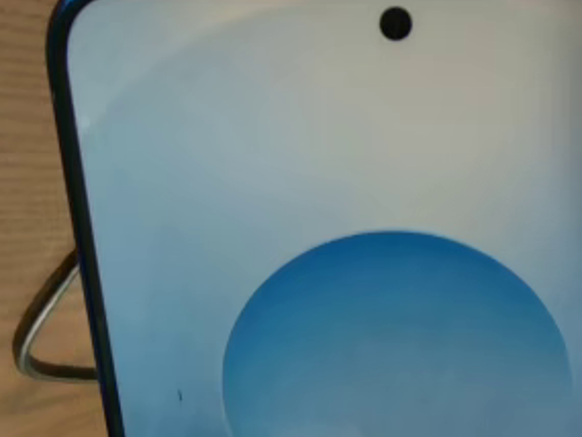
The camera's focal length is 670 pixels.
### Tell me the distance from the camera to point (470, 160). Measure in cm. Answer in JSON.
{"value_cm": 7.0}

### how far away is point (468, 309) from the camera in this shot
Measure in cm. Answer in JSON.
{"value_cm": 7.5}

### Kindly provide the distance between point (256, 199) and point (180, 150). Measure in cm. Answer in JSON.
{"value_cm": 1.0}

### What's the distance from my viewpoint to point (256, 199)? Measure in cm. Answer in JSON.
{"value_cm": 7.6}

### I want to know how far point (313, 225) is from the camera. Measure in cm. Answer in JSON.
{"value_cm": 7.6}

### Quick check: how far is point (278, 109) from point (470, 160)? Measure in cm. Answer in JSON.
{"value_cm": 2.1}

### What is the distance between the camera and point (278, 109)? Measure in cm. Answer in JSON.
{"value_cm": 7.3}

